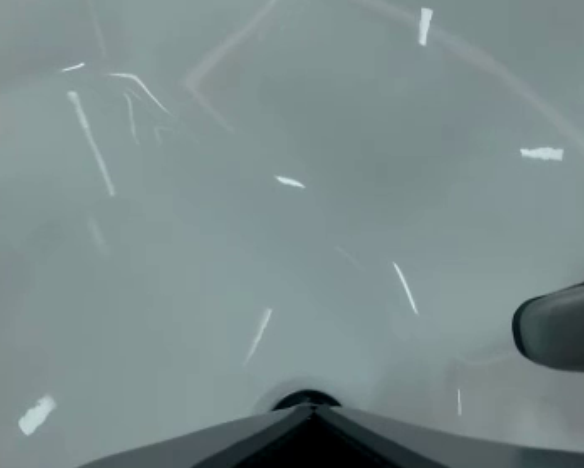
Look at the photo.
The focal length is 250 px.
### Work out how far the spot at [291, 56] is from the camera's viewpoint. Reply in plain English.
Somewhere near 23.0 centimeters.

### What distance separates the spot at [286, 118] from the camera? Reply in plain English.
It's roughly 23.0 centimeters from the lens.

### Which of these two is further from the camera: the spot at [413, 301], the spot at [224, 124]? Reply in plain English.
The spot at [224, 124], it's more distant.

### If I drew a straight line from the spot at [413, 301] to the spot at [155, 306], how long would it be? Reply in plain English.
19.8 centimeters

### Could you tell me how far apart the spot at [242, 252] and the spot at [474, 309] really are? Reply in plain English.
I'd say 19.3 centimeters.

